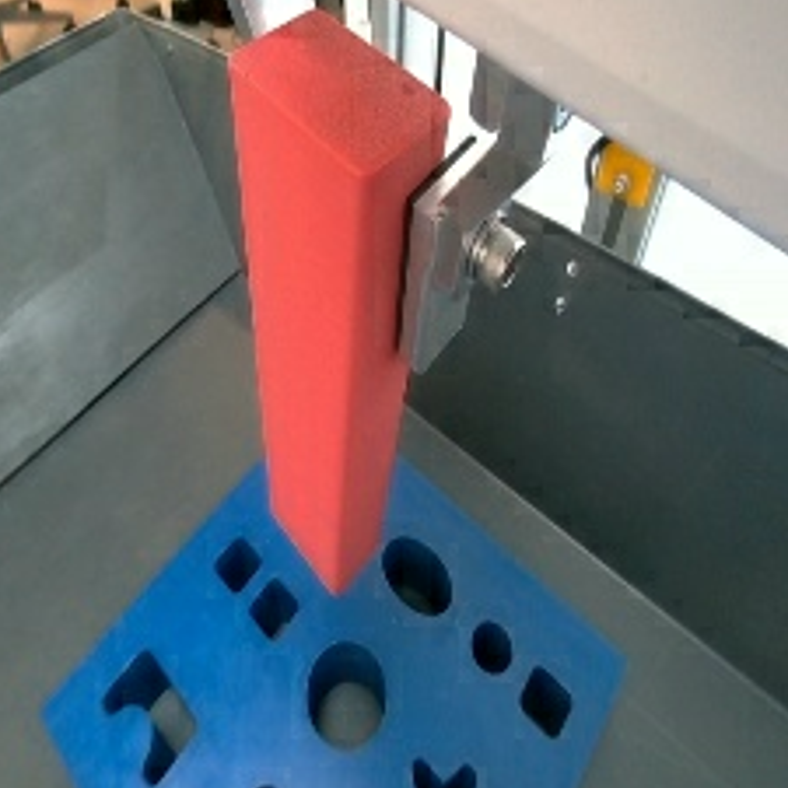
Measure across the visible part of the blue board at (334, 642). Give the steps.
Physical span: about 28.5 cm
Edge pixels: (99, 642), (604, 642)
Span in pixels = 604 - 99 = 505 px
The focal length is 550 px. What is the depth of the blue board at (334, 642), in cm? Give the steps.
Distance from the camera = focal length * physical span / span in pixels = 550 * 28.5 / 505 = 31.0 cm
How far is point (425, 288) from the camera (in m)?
0.12
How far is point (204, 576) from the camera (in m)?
0.33
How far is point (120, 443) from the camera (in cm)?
45.1
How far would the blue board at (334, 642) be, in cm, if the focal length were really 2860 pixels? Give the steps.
Distance from the camera = focal length * physical span / span in pixels = 2860 * 28.5 / 505 = 161.4 cm
